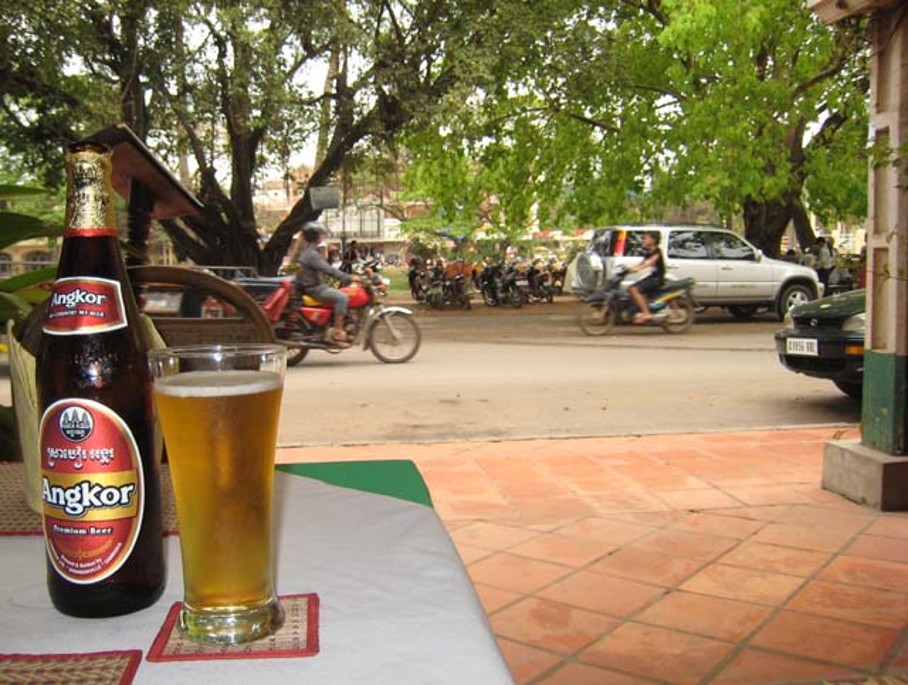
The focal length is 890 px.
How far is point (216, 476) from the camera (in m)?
0.821
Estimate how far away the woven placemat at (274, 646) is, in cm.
76.5
